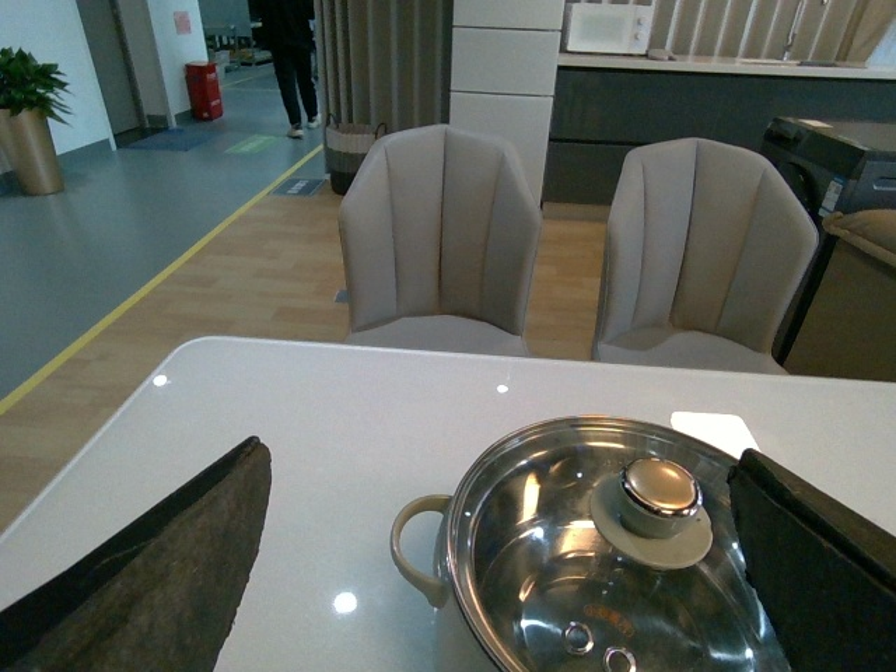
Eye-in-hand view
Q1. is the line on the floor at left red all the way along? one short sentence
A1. The floor line is yellow, not red.

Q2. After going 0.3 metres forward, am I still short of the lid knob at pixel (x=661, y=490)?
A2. No

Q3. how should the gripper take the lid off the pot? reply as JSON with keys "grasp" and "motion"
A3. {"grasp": "close on the sides of the raised knob in the middle of the lid", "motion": "lift slowly straight up, keeping the lid level"}

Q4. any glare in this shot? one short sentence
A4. Yes, there are bright light reflections on the tabletop and the shiny metal and glass.

